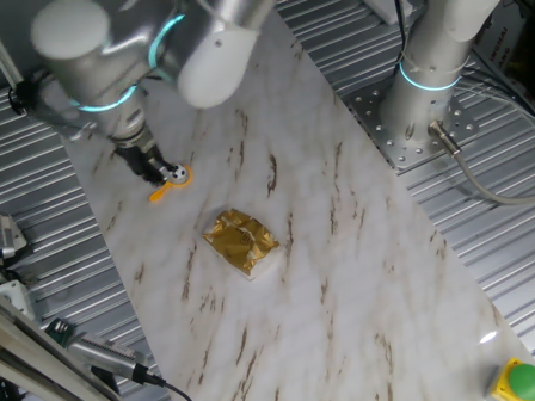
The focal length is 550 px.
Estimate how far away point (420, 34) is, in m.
1.000
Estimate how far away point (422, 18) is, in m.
0.987
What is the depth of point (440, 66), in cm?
103.0
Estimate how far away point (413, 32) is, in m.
1.020
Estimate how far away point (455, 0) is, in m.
0.882
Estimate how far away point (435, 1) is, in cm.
92.5
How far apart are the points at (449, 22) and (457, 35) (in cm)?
4.1
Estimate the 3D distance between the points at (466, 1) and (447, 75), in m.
0.190
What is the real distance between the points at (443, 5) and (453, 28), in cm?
4.9
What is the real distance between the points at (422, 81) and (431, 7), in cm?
16.2
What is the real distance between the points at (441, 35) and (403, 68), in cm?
13.8
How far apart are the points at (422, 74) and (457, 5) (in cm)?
18.7
